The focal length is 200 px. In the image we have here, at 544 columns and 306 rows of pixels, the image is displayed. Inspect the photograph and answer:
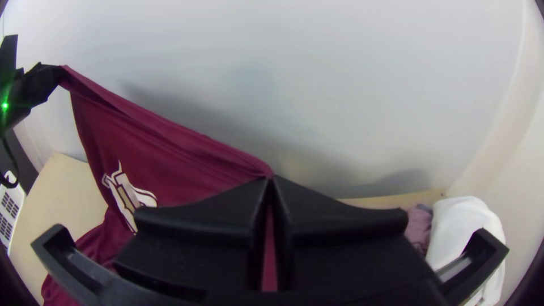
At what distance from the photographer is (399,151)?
0.356m

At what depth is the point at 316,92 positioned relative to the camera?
0.899 feet

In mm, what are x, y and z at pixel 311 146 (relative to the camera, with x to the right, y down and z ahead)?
(68, 29, 334)

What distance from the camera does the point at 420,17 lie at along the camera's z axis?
0.192 m

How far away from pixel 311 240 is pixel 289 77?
0.243 meters

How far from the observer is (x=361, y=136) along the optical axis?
0.327m

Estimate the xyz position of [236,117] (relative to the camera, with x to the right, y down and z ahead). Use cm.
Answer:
(-5.5, -2.0, 29.5)

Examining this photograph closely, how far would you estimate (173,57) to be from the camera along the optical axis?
233mm

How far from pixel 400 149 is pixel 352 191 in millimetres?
151

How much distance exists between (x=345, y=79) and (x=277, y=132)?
0.134 m

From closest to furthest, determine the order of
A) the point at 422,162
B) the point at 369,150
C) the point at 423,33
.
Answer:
the point at 423,33 < the point at 369,150 < the point at 422,162

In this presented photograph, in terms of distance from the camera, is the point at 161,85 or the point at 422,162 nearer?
the point at 161,85

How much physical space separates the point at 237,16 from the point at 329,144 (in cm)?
25.3

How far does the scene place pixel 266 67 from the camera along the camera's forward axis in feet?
0.821

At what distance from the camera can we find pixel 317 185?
397mm

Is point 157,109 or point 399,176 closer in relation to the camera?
point 157,109

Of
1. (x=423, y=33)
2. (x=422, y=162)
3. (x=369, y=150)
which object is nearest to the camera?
(x=423, y=33)

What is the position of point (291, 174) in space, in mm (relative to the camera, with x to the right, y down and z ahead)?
(37, 88, 373)

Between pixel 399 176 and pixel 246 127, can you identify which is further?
pixel 399 176

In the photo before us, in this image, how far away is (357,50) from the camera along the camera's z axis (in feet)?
0.767

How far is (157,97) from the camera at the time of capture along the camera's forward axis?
0.268 meters

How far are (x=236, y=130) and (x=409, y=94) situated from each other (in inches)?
12.10

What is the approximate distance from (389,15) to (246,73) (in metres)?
0.221
